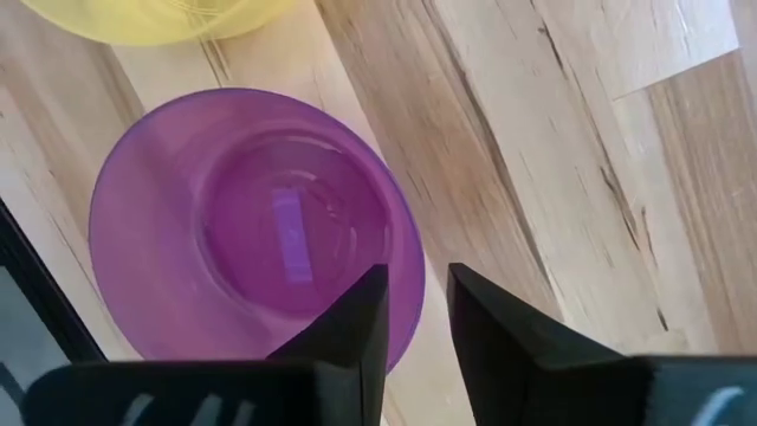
1. From the tips of the fingers, how far forward along the approach axis is the purple bowl at (261, 225)?
6.5 centimeters along the approach axis.
2. Should the jaws be shifted right to match up with the purple bowl at (261, 225)? (Y/N)
N
